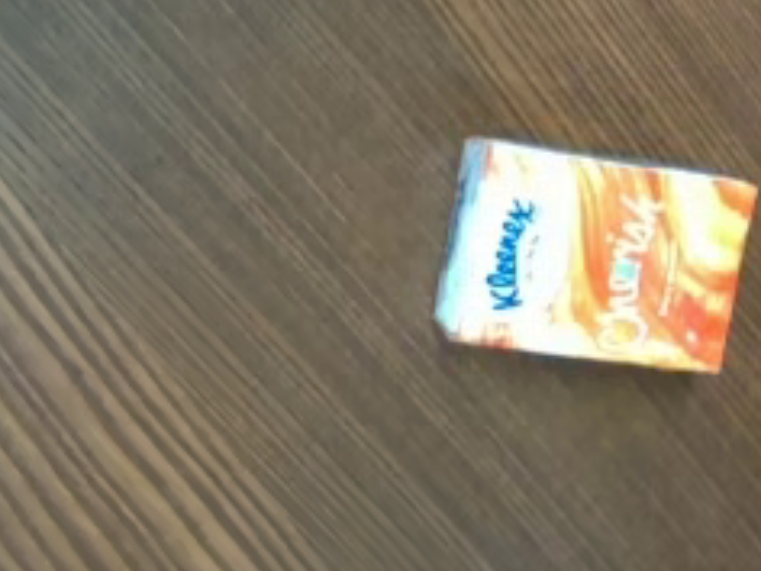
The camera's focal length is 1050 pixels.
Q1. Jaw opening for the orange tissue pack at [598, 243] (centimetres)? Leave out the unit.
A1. 5.0

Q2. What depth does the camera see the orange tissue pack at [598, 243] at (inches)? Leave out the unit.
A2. 10.4

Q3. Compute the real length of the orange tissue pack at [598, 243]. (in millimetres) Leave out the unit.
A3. 73

